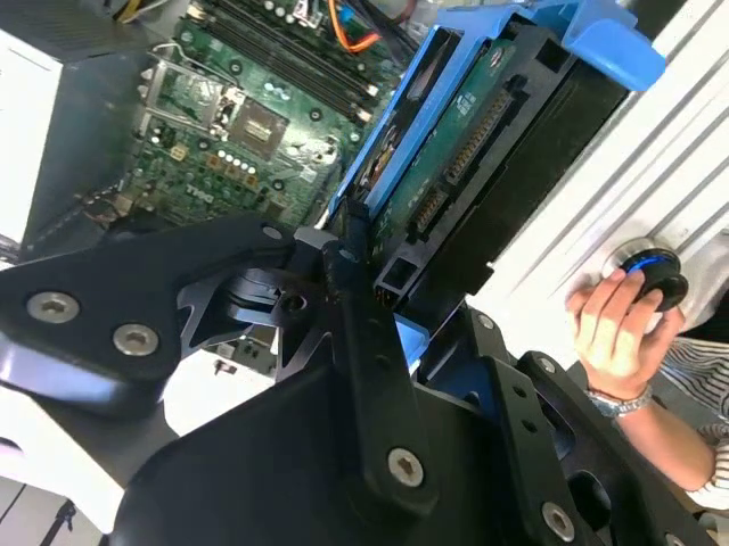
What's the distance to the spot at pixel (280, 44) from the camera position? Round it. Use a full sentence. The spot at pixel (280, 44) lies at roughly 36 cm from the camera.
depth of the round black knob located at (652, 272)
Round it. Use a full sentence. Along the camera's viewing axis, the round black knob located at (652, 272) is 45 cm out.
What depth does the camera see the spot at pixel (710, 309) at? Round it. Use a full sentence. The camera is separated from the spot at pixel (710, 309) by 72 cm.
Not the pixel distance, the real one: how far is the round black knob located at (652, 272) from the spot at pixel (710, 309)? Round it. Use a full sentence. Measured point to point, the round black knob located at (652, 272) and the spot at pixel (710, 309) are 39 cm apart.
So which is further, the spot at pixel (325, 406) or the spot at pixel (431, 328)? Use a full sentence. Of the spot at pixel (325, 406) and the spot at pixel (431, 328), the more distant from the viewpoint is the spot at pixel (431, 328).
